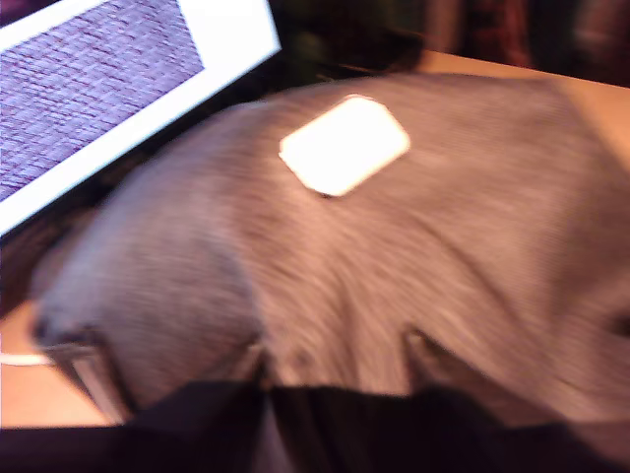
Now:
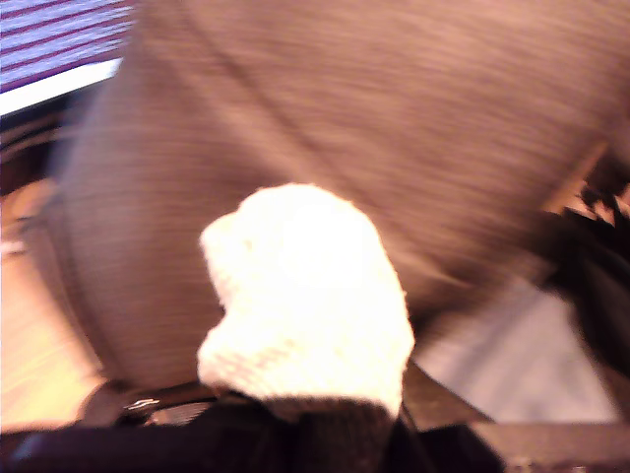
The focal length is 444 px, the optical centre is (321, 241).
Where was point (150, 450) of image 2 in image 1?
on the gripper
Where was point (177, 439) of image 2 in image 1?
on the gripper
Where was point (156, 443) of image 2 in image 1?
on the gripper
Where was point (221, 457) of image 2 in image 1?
on the gripper
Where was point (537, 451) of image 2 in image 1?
on the gripper
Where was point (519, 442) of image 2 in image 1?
on the gripper
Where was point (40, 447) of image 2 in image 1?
on the gripper
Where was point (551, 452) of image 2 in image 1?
on the gripper
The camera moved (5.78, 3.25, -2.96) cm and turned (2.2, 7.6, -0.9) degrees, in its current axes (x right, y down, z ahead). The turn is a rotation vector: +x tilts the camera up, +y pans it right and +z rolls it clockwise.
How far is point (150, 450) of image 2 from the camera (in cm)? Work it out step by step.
Match in image 1: it moves with the camera, so can't triangulate
Estimated depth ≈ 5.5 cm
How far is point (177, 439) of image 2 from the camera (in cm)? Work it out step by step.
Match in image 1: it moves with the camera, so can't triangulate
Estimated depth ≈ 5.7 cm
